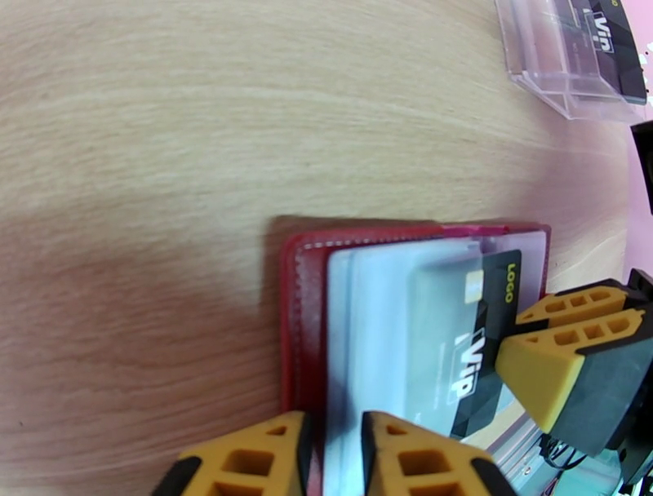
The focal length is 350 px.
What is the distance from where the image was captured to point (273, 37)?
2.85 inches

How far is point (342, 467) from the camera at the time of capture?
3.76 inches

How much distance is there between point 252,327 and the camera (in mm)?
83

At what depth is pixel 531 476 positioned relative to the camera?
0.953ft

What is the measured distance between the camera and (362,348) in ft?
0.30

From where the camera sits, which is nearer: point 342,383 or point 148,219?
point 148,219

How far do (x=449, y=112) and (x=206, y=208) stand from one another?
89 mm

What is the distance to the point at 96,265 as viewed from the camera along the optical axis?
0.06 meters

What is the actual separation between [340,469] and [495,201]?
119 millimetres

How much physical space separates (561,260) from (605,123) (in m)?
0.23

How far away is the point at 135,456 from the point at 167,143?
8.0cm

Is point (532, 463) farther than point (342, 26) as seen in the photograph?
Yes

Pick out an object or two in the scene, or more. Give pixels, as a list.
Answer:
- clear plastic tray [554, 56]
- clear sleeves [383, 327]

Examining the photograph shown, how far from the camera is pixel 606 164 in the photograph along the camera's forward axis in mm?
260

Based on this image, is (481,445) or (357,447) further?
(481,445)

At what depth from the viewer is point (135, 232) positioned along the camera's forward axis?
64 mm

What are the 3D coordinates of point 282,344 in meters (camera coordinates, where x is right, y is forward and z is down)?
(-0.012, 0.086, 0.023)

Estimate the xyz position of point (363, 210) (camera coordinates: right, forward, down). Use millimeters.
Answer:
(10, 95, -12)
